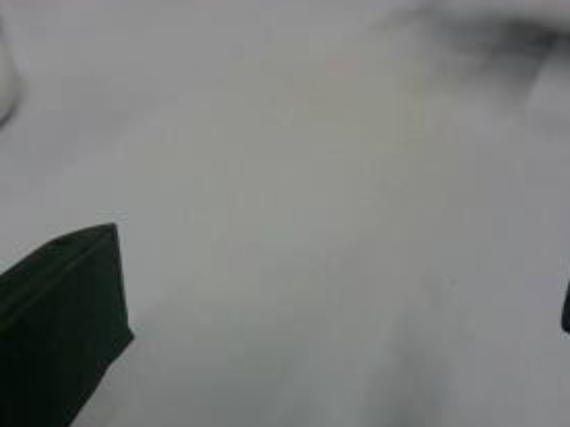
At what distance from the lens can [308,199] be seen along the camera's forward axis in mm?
221

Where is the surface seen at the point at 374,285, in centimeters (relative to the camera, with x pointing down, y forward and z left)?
(3.0, 18.6, -3.8)

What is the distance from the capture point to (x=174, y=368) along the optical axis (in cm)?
15.7

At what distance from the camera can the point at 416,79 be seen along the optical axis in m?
0.313

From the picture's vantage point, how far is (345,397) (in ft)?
0.500

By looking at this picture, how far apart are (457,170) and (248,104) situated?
0.425ft

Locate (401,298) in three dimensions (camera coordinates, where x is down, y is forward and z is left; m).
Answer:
(0.035, 0.183, -0.048)

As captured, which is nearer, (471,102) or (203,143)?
(203,143)

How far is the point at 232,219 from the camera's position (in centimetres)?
20.9

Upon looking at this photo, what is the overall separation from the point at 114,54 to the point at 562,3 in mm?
420

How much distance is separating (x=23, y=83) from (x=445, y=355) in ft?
0.921

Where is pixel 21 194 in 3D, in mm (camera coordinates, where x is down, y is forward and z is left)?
(-8, 212, 122)

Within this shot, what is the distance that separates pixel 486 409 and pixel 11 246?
0.645ft

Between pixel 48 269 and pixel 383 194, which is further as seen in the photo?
pixel 383 194

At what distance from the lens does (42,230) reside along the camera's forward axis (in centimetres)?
19.8

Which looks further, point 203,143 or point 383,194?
point 203,143

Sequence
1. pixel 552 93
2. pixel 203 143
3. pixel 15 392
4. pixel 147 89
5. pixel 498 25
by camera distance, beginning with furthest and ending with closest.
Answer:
pixel 498 25 > pixel 552 93 > pixel 147 89 > pixel 203 143 > pixel 15 392

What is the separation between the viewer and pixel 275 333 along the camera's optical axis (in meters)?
0.169

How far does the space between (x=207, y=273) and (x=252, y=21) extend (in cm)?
25.2

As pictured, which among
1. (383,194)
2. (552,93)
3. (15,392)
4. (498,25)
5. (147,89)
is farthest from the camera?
(498,25)

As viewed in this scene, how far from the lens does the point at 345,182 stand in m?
0.232

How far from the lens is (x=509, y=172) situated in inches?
9.65

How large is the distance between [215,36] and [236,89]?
0.077 metres
